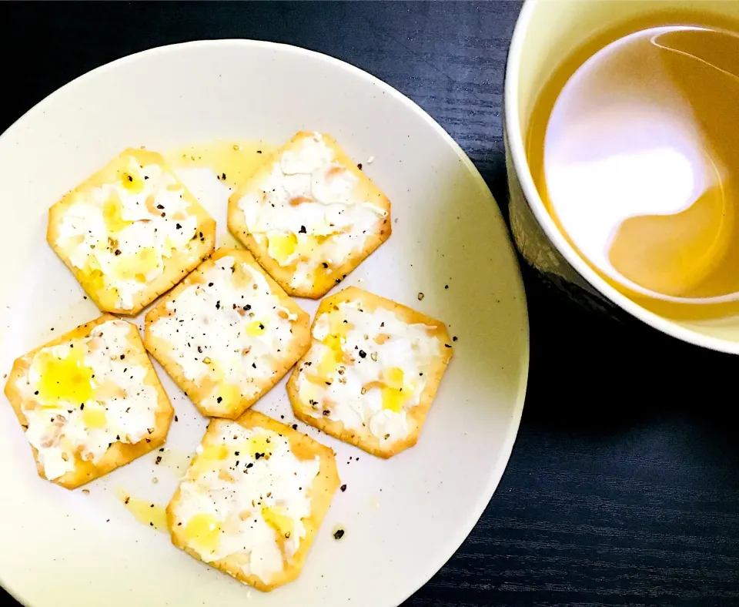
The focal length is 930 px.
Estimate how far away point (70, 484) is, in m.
0.308
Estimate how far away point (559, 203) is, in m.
0.272
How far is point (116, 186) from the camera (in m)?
0.315
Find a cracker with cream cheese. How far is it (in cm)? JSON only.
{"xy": [253, 499], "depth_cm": 31.0}
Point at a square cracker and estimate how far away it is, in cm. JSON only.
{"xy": [236, 472], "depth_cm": 31.1}
